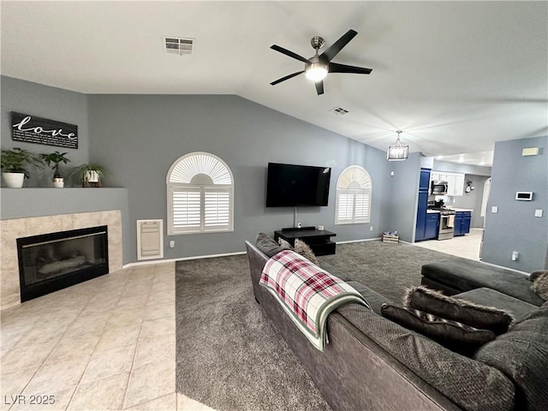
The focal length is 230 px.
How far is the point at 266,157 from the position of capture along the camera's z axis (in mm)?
5180

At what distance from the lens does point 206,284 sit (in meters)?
3.52

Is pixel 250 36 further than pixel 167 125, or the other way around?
pixel 167 125

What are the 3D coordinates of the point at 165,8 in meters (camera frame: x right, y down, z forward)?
(-1.00, -1.81, 2.12)

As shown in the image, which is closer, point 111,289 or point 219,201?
point 111,289

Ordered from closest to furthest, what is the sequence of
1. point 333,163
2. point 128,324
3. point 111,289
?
point 128,324 → point 111,289 → point 333,163

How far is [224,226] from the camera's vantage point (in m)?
4.91

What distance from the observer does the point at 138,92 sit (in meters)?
4.03

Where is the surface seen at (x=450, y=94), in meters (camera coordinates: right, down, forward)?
(2.53, -1.59, 3.30)

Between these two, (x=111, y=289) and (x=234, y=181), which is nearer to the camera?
(x=111, y=289)

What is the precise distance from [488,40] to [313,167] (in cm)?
344

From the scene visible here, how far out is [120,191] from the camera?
3.96 m

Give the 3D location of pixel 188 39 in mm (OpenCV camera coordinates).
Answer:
(-964, -1875, 2613)

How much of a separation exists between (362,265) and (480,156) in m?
5.24

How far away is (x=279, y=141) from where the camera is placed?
5293mm

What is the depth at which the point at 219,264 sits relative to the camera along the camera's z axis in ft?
14.6

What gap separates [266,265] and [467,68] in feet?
10.6

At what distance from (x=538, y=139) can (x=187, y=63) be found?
610 centimetres

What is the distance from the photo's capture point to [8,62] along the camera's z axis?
8.98 ft

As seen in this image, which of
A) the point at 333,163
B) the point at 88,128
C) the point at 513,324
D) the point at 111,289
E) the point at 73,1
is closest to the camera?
the point at 513,324

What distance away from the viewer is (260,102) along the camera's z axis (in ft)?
16.3

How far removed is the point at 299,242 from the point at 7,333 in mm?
3038

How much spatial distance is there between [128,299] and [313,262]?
2.50m
